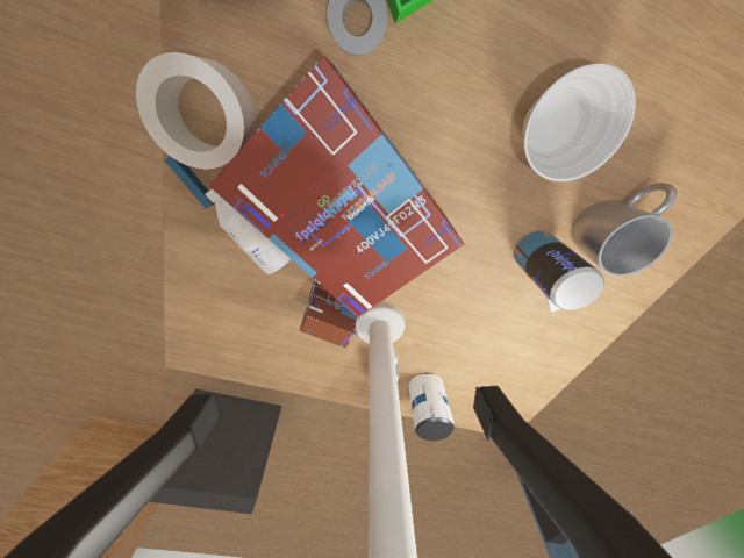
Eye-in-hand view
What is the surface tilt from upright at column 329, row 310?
Roughly 0°.
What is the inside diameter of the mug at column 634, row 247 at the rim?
Roughly 84 millimetres.
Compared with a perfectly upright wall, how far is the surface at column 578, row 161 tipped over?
Roughly 21°.
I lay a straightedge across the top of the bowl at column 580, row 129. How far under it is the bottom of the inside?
Roughly 57 millimetres.
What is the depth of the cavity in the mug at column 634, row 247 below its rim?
Roughly 72 millimetres.
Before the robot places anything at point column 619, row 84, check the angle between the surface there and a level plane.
Roughly 72°.
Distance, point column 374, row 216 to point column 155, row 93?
Roughly 271 millimetres.
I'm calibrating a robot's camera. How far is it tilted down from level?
Roughly 58°.
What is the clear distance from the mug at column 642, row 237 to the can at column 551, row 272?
Roughly 19 millimetres.
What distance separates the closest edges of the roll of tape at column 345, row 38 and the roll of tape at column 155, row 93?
Roughly 119 millimetres.
